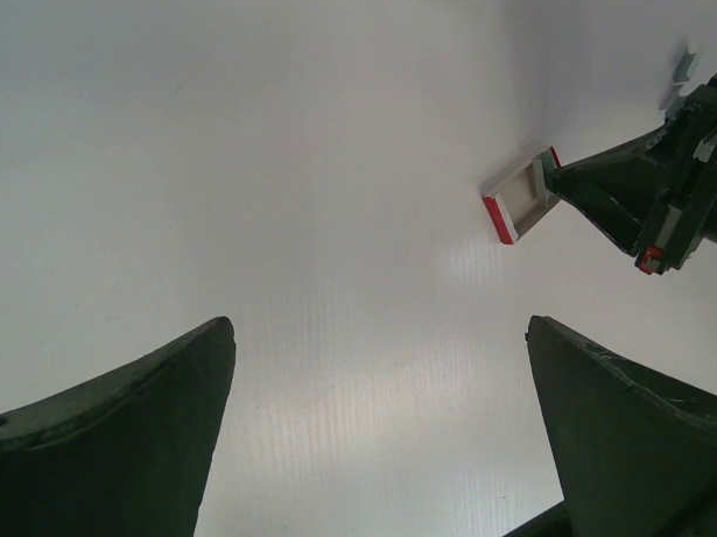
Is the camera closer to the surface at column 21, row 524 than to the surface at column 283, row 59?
yes
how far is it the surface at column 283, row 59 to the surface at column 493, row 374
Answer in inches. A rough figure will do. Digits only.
9
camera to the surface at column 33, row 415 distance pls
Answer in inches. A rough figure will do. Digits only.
3
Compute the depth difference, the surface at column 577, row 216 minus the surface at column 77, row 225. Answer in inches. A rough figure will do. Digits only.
6
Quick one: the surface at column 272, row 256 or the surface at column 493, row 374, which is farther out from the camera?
surface at column 493, row 374
